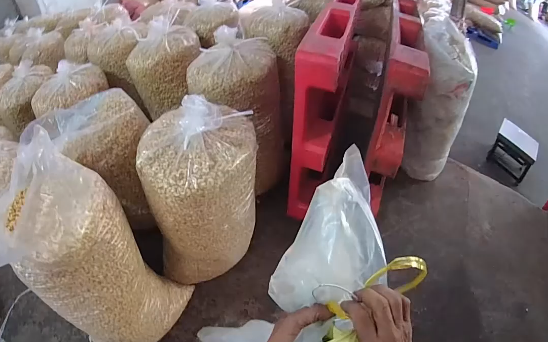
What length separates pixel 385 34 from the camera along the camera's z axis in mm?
2103

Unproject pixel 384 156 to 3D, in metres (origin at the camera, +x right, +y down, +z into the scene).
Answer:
(0.486, -0.069, 1.311)

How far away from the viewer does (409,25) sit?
4.142 feet

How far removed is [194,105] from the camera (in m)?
1.016

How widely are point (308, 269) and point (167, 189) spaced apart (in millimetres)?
638

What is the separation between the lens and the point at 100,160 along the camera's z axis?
1121mm

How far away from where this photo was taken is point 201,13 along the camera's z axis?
5.809 ft

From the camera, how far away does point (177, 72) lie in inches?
59.62

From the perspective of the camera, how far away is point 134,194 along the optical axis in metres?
1.291

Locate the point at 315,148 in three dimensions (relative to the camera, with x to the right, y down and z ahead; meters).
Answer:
(0.174, -0.093, 1.295)

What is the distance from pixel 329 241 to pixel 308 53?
2.557 feet

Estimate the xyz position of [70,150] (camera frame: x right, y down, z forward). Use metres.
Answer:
(-0.768, -0.095, 1.015)

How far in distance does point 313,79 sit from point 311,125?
364 mm

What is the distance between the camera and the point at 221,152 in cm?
101.1

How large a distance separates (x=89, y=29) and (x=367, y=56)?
6.600 feet

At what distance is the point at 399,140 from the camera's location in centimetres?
134.1

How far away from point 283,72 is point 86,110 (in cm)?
105.7

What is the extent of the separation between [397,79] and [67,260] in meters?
1.190
